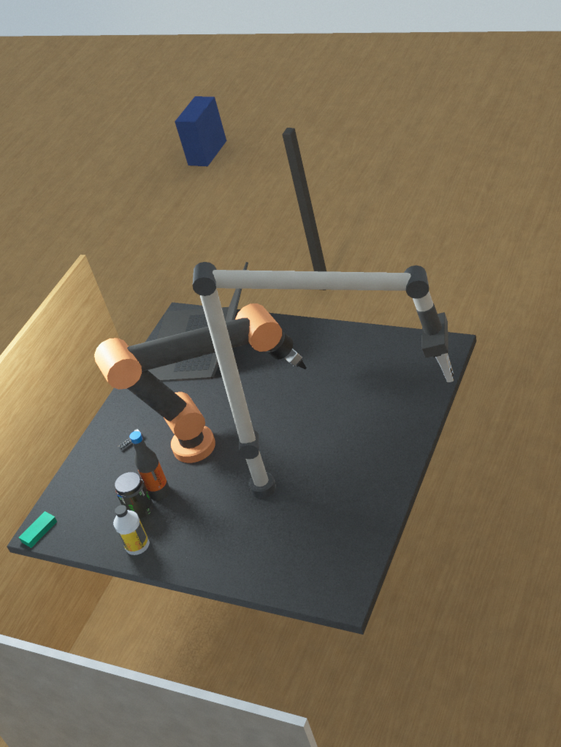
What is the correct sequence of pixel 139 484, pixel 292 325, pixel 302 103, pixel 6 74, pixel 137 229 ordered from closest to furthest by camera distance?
pixel 139 484 < pixel 292 325 < pixel 137 229 < pixel 302 103 < pixel 6 74

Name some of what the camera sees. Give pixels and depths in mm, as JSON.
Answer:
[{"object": "block", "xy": [38, 529], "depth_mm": 2911}]

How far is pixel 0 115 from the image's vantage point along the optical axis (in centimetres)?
699.2

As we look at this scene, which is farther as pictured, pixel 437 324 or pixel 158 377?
pixel 158 377

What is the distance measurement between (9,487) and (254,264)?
219.0 centimetres

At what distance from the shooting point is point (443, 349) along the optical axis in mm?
2484

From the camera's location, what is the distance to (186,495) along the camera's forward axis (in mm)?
2920

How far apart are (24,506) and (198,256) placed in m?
2.221

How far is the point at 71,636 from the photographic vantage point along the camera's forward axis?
3789 mm

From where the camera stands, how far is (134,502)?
2.840 meters

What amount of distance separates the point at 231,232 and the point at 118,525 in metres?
2.957

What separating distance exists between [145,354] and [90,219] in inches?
128.17

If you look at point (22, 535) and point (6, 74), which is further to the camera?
point (6, 74)

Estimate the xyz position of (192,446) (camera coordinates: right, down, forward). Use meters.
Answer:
(-0.245, 0.203, 2.993)

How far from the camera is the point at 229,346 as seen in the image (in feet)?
8.269

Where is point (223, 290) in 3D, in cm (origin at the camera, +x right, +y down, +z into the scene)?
(-27.4, -39.6, 513.1)

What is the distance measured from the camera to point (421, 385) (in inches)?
119.79

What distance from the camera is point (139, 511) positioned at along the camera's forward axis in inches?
112.84
